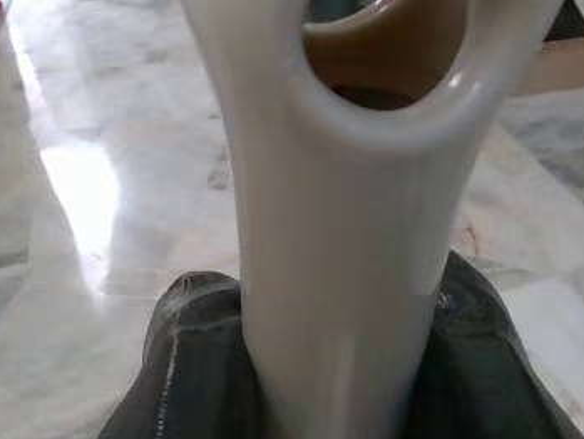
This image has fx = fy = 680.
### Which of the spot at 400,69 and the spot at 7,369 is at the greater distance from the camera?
the spot at 7,369

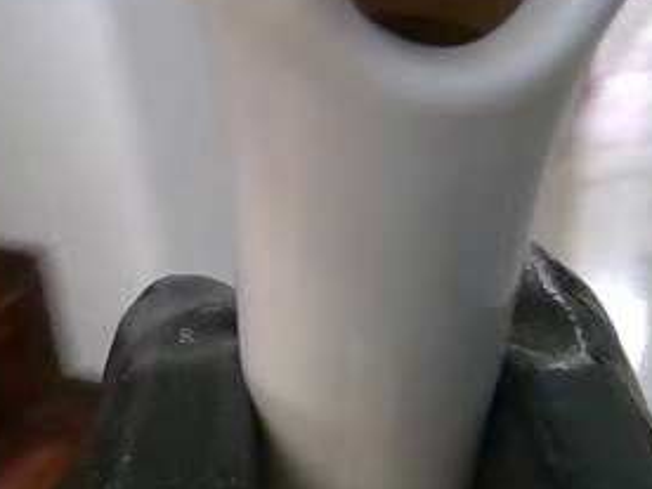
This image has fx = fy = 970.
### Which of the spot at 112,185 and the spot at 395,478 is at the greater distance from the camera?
the spot at 112,185

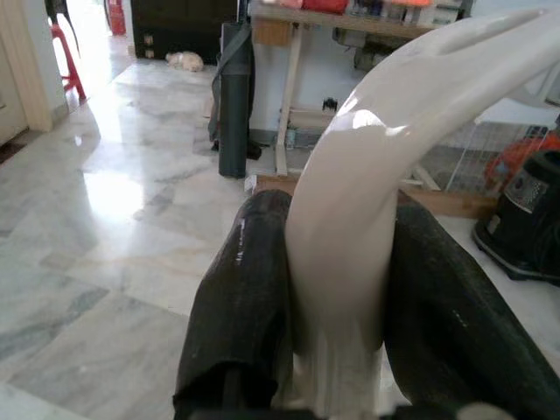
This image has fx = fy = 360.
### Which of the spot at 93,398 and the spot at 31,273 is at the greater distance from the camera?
the spot at 31,273

